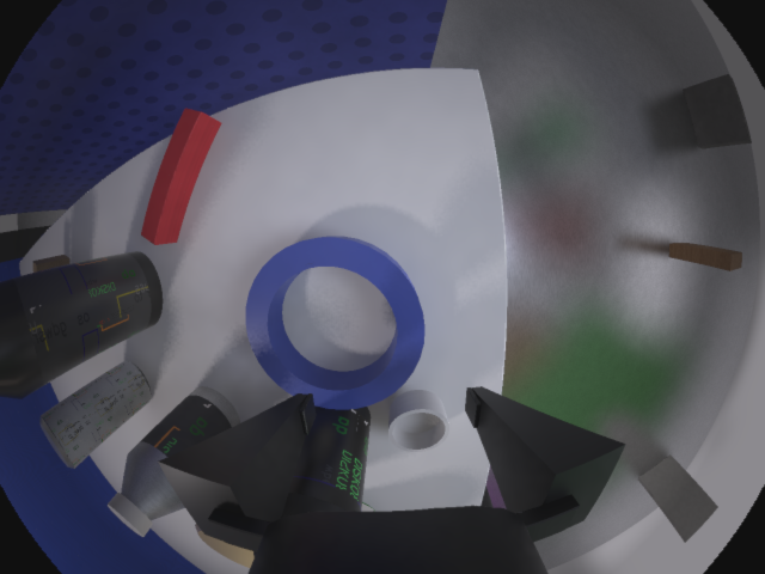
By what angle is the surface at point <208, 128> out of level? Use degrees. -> 90°
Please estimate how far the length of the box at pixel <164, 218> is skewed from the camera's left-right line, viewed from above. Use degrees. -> 63°
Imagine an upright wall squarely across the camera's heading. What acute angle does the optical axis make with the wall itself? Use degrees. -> 12°
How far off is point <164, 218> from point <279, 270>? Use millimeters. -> 99 mm
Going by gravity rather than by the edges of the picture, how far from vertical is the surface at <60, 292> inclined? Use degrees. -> 0°
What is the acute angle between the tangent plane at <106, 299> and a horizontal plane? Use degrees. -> 90°
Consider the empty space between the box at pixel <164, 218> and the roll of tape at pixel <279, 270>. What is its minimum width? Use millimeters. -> 86 mm
